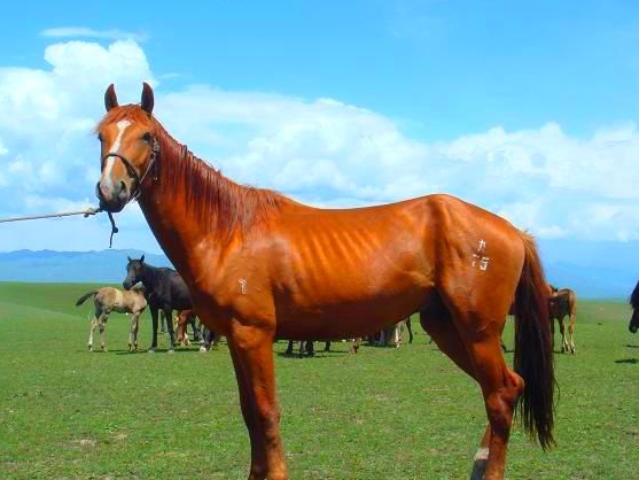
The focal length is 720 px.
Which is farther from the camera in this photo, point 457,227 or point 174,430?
point 174,430

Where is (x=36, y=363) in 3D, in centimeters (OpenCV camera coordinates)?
(-653, 284, 1652)

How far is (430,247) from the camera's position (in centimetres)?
560

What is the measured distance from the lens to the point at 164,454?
293 inches

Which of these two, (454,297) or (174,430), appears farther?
(174,430)

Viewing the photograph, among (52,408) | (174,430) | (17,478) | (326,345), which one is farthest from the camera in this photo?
(326,345)

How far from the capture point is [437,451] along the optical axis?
7469 millimetres

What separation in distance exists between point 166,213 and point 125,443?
3.55 meters

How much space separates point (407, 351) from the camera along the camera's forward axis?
65.8 ft

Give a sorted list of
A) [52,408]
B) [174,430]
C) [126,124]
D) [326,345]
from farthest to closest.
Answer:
[326,345]
[52,408]
[174,430]
[126,124]

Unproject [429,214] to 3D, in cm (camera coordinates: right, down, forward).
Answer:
(88, -21, 571)

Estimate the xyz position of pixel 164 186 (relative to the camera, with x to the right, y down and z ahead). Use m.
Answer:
(-1.21, -0.41, 5.60)

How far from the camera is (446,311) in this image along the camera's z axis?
590cm

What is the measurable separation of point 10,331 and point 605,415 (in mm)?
24026

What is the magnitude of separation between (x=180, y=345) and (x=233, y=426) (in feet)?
46.7

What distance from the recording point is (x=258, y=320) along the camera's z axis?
5.38 meters

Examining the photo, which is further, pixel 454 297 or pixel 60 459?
pixel 60 459

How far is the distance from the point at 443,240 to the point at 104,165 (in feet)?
8.50

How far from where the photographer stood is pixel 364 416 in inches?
378

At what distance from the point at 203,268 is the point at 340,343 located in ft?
59.3

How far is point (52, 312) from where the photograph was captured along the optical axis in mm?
43822

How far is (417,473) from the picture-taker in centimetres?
657

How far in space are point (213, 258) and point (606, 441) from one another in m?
5.08
